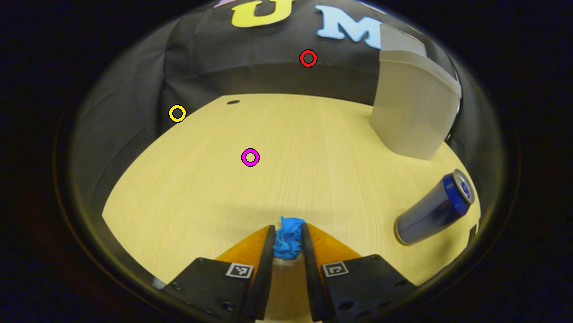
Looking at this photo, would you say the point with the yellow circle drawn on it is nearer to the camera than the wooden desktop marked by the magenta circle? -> nope
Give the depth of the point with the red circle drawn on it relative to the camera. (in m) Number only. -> 0.46
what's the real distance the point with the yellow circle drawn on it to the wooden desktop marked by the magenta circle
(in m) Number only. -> 0.93
